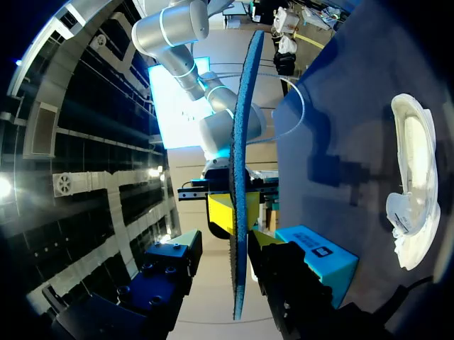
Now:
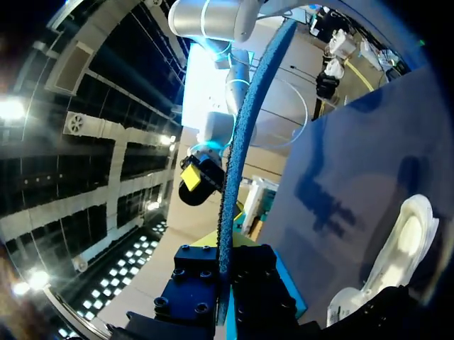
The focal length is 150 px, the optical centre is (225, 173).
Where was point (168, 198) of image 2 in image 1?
[177, 227]
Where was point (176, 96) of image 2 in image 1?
[149, 127]
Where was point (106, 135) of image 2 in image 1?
[96, 186]
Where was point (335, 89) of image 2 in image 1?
[295, 63]
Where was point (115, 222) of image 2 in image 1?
[135, 266]
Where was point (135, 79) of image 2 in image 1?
[106, 123]
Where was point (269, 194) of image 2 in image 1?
[272, 183]
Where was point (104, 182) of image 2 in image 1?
[110, 232]
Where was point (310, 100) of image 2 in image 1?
[275, 83]
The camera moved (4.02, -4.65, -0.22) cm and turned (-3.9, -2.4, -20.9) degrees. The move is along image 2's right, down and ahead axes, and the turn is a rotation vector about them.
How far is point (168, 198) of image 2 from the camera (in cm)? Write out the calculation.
Same point in image 1: (177, 227)
Lens distortion: too large to triangulate
Estimated depth ≈ 658.8 cm
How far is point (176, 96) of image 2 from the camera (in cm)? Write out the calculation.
Same point in image 1: (149, 127)
Lens distortion: too large to triangulate
Estimated depth ≈ 539.7 cm
